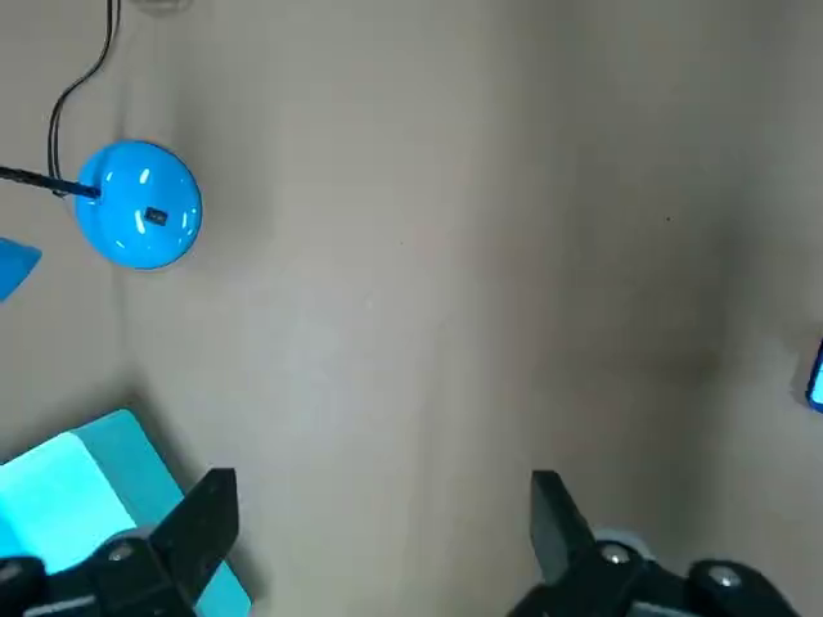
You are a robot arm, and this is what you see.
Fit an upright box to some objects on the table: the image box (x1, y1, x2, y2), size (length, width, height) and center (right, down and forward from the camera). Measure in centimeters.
1. blue round lamp base: [75, 140, 202, 270], [13.7, 13.2, 2.8], [-30.4, -11.4, 55.6] cm

